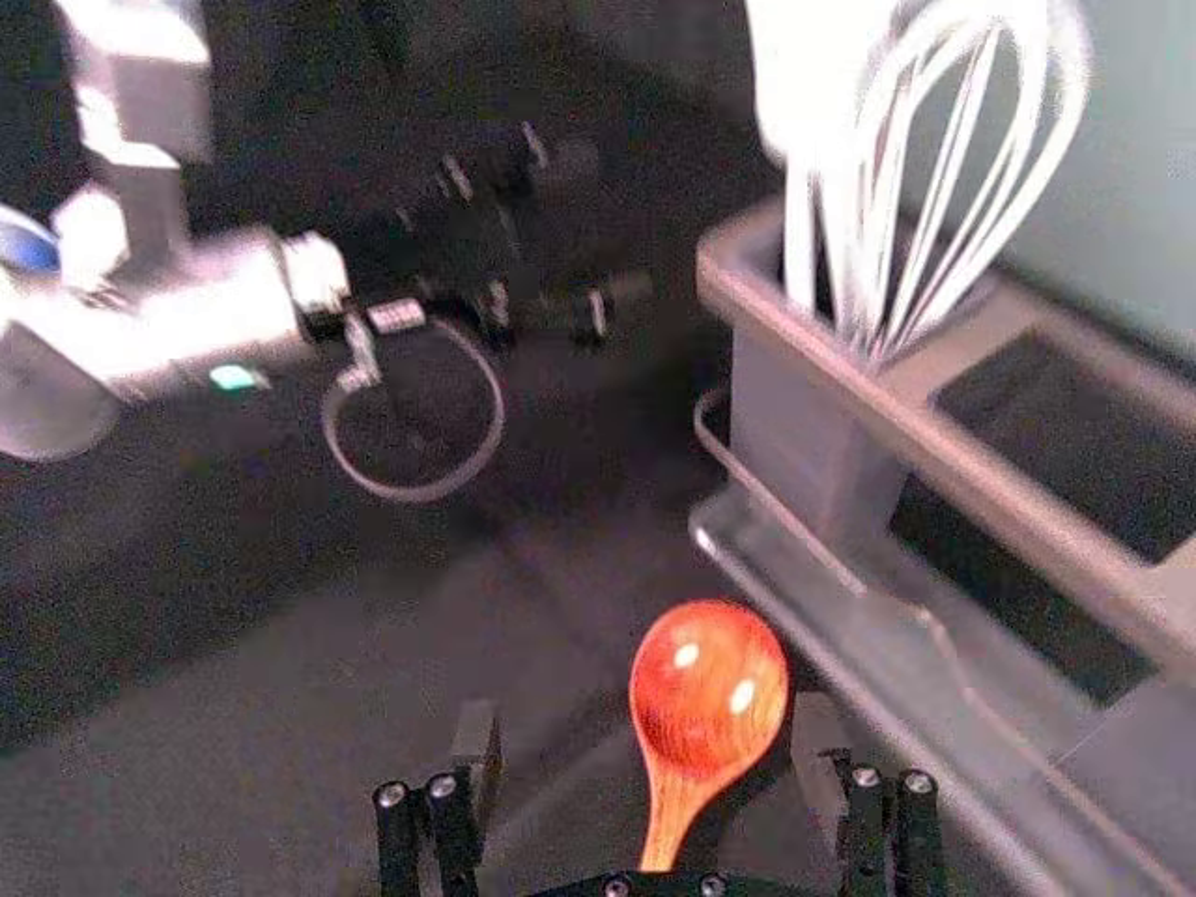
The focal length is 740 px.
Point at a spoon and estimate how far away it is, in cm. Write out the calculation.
Pixel: (707, 673)
Endpoints: (638, 738), (778, 729)
Size in pixels = √((778 − 638)² + (738 − 729)²) = 140 px
Actual size ≈ 5.4 cm
Depth = focal length × actual size / size in pixels = 740 × 5.4 / 140 = 28.5 cm
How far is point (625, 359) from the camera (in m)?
0.433
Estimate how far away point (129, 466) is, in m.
0.422
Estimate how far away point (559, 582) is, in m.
0.350
